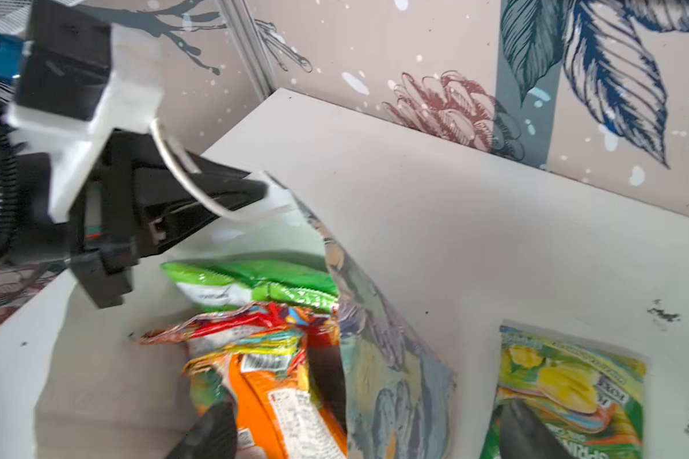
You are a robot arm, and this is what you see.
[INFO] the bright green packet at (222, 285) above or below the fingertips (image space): Above.
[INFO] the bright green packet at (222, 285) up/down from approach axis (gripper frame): 9.3 cm down.
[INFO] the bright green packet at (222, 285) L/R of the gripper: Left.
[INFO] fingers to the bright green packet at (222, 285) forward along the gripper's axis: 16.5 cm.
